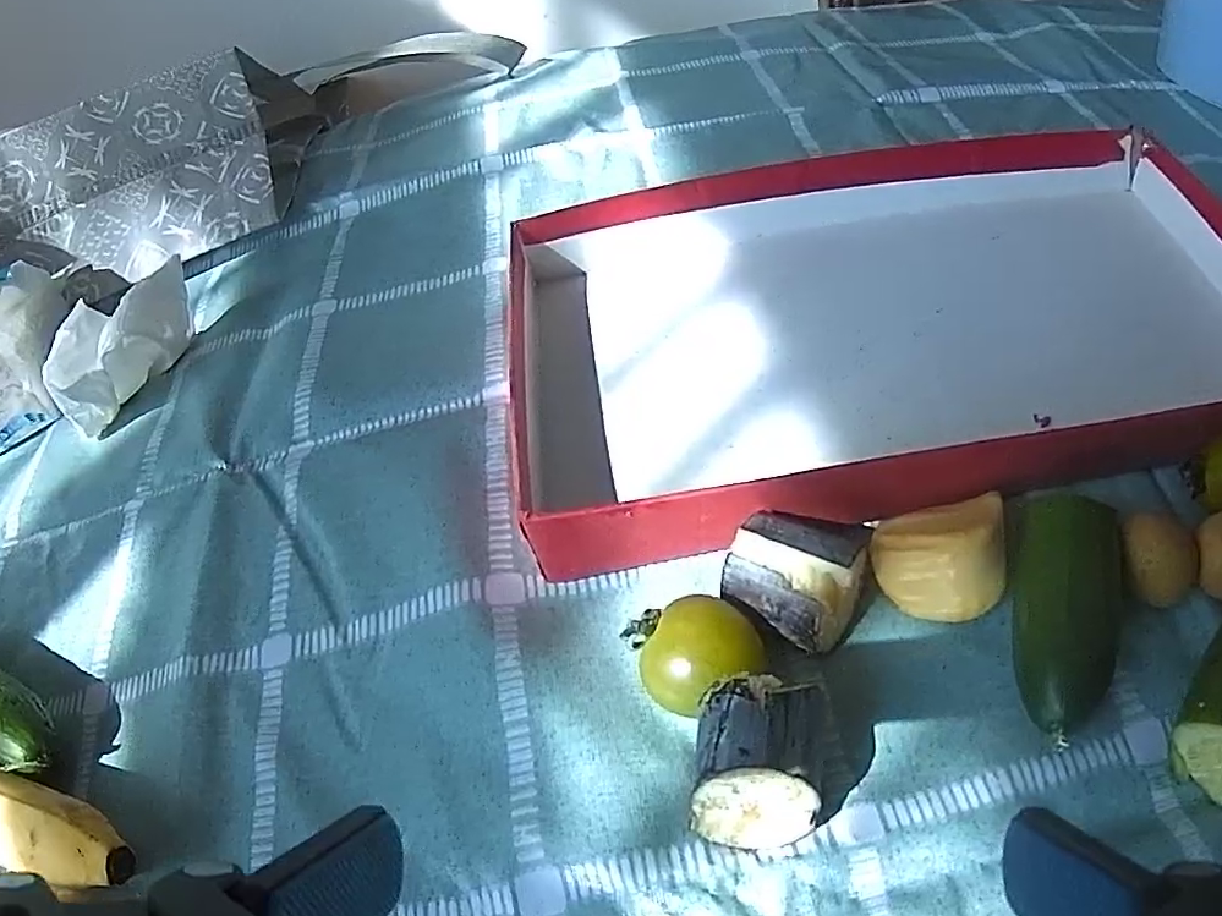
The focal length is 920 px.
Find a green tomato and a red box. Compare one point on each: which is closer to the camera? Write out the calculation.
Green tomato: at (702, 641), depth ≈ 24.9 cm
Red box: at (851, 338), depth ≈ 35.2 cm
Depths: 24.9 < 35.2
Closer: green tomato
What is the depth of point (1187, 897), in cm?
8.6
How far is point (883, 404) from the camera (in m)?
0.329
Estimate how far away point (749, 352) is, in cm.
35.4
